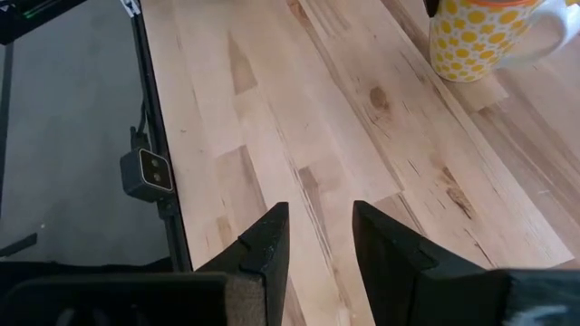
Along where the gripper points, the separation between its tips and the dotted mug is 152 millimetres.
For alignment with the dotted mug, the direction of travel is right.
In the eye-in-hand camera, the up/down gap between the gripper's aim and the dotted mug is 76 millimetres up.
